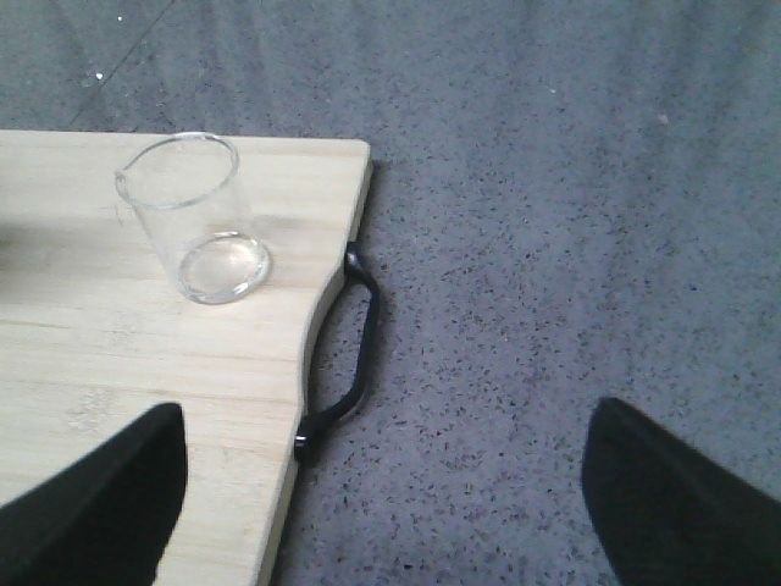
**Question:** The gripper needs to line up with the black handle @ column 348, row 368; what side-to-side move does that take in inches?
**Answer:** From here, 0.8 inches left.

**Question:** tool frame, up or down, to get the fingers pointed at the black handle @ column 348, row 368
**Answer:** It's down in the gripper's frame.

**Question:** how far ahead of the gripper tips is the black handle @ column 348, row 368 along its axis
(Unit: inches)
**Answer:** About 5.2 inches.

